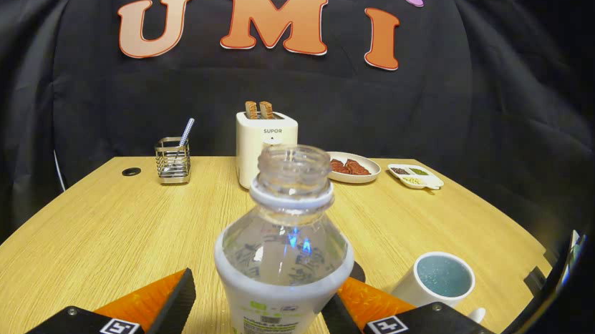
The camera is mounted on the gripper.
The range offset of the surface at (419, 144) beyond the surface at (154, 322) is 0.850 m.
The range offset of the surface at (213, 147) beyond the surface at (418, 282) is 0.547 m.
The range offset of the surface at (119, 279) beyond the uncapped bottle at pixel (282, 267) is 0.110 m.
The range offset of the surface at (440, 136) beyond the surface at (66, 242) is 0.722 m.
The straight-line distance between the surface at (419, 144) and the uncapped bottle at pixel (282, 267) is 1.002 m.
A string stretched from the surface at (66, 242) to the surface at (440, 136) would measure 1.291 m.
